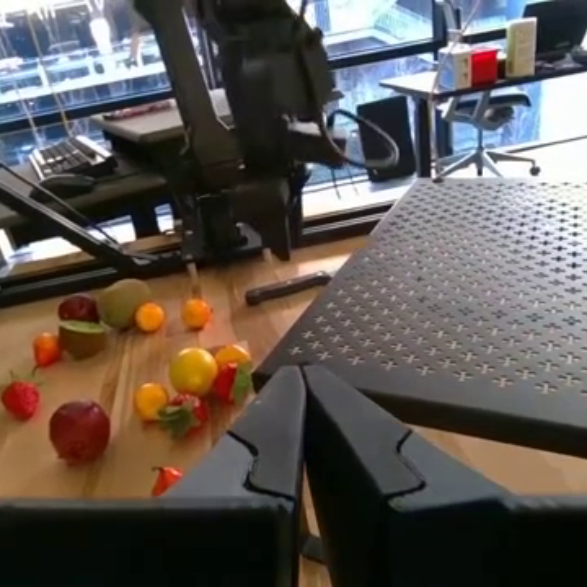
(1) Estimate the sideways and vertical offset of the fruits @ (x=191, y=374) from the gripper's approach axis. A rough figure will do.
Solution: 7 cm left, 17 cm down
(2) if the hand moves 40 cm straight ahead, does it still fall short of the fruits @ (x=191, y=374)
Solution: No
